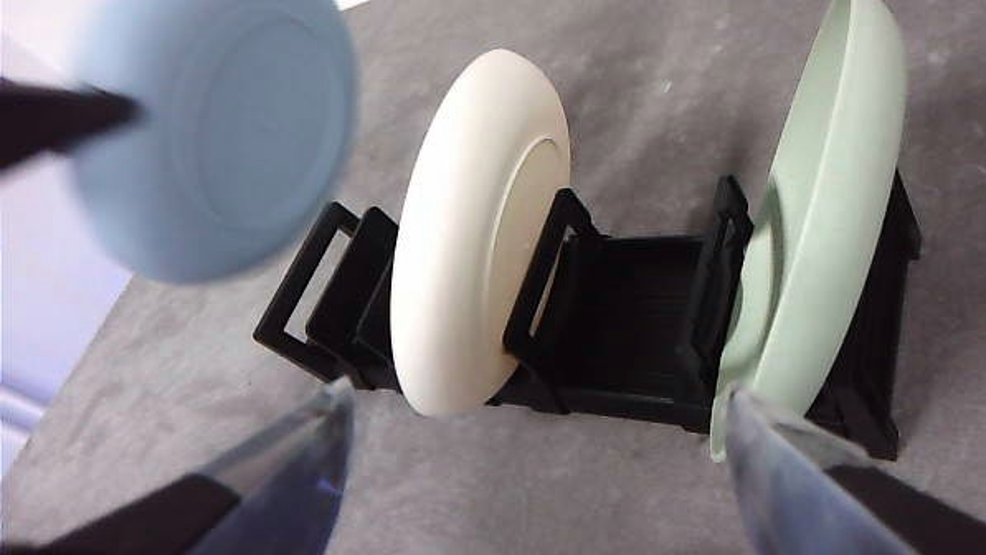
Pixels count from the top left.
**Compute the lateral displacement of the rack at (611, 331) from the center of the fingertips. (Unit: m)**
0.043m right

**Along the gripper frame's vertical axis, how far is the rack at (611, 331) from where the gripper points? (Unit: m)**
0.130m down

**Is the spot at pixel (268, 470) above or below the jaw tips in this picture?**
below

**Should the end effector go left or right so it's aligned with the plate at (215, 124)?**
left

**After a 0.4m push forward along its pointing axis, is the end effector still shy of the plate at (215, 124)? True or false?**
false

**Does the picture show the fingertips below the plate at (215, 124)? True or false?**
true

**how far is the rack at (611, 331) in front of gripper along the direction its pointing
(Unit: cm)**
approximately 29.0cm

